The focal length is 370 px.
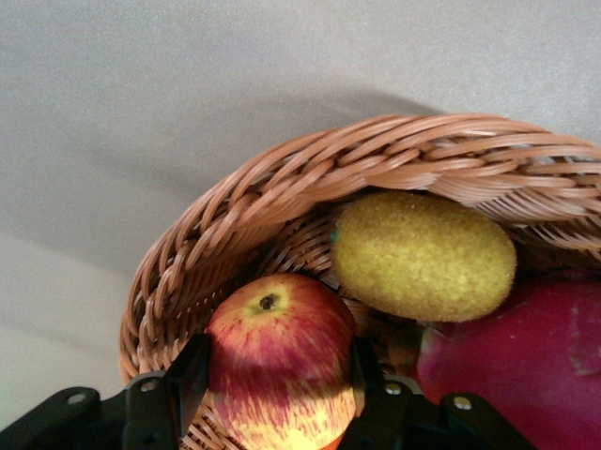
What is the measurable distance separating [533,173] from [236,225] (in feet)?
0.308

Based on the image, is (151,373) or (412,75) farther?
(412,75)

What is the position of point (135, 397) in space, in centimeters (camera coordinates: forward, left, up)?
(10.8, 5.0, -5.0)

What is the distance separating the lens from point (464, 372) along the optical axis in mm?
125

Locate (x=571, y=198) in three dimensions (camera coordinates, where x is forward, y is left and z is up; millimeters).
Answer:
(110, -82, 9)

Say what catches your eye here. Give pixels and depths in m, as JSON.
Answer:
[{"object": "fuzzy kiwi", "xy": [423, 254], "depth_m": 0.115}, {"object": "wicker basket", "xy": [234, 206], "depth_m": 0.119}, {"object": "apple", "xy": [277, 356], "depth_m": 0.135}]

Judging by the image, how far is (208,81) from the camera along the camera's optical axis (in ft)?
0.532

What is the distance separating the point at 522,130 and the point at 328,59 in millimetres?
84

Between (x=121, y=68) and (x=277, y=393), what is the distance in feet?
0.508

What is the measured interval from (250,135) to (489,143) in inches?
4.11

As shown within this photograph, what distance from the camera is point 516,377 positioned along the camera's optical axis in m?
0.113

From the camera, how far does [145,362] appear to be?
0.504 ft

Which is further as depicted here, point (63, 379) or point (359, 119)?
point (63, 379)

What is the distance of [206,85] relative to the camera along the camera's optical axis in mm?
163

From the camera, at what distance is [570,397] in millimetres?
103

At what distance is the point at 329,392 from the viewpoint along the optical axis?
0.136 m

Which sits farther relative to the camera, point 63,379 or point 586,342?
point 63,379

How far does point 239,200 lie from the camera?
119mm
